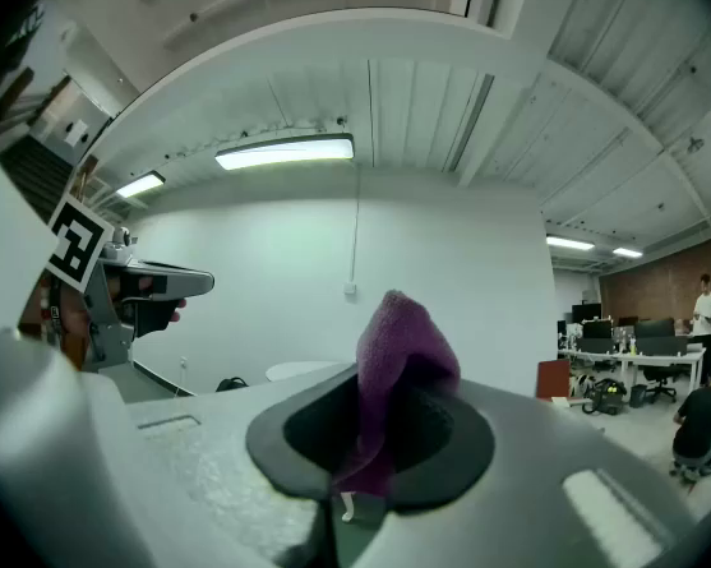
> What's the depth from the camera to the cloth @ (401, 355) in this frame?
About 3.4 inches from the camera.
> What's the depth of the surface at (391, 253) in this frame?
About 59.4 inches from the camera.
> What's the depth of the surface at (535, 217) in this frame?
About 54.8 inches from the camera.
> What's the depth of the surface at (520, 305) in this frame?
About 51.0 inches from the camera.
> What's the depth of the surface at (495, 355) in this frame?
About 49.8 inches from the camera.
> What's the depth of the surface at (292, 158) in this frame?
About 48.1 inches from the camera.
